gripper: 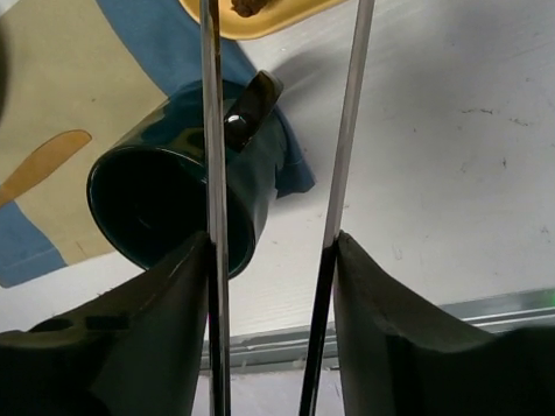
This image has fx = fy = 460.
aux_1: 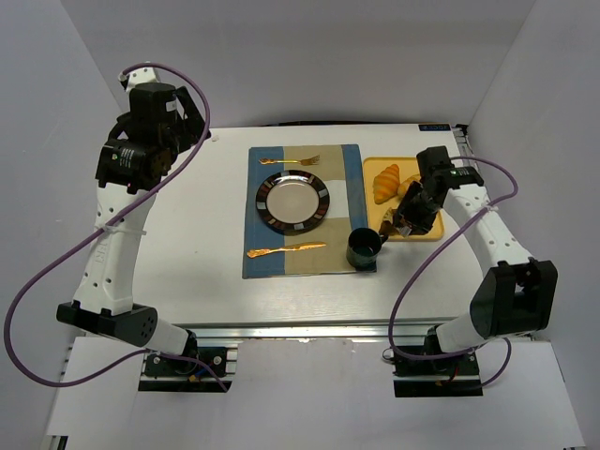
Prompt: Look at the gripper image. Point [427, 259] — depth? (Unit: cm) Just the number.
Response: 31.1

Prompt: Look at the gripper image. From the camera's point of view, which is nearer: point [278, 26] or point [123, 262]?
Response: point [278, 26]

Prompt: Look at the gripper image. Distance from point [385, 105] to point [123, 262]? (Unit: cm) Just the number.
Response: 26.5

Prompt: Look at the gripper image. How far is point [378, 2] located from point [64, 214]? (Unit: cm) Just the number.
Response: 29.5

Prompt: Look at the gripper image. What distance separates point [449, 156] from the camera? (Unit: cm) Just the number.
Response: 25.9

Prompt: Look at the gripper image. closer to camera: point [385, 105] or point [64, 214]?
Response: point [385, 105]

